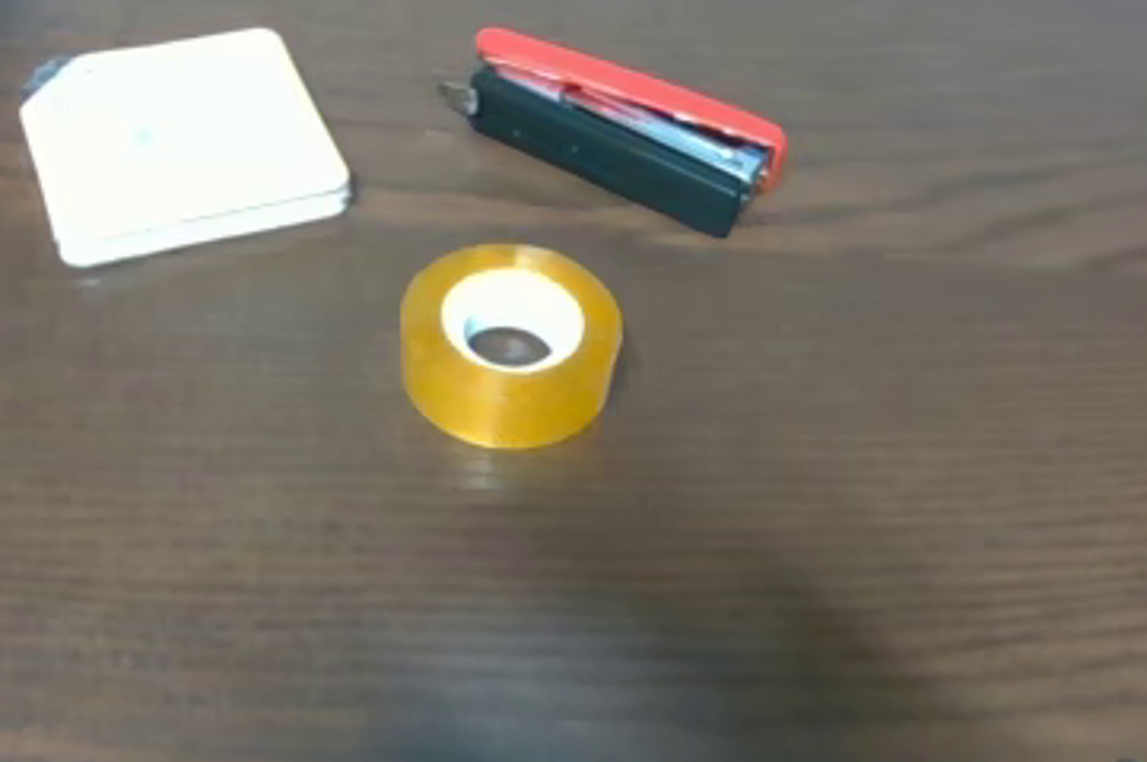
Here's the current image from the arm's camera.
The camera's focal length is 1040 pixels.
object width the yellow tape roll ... 2.1 inches
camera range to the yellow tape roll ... 10.6 inches
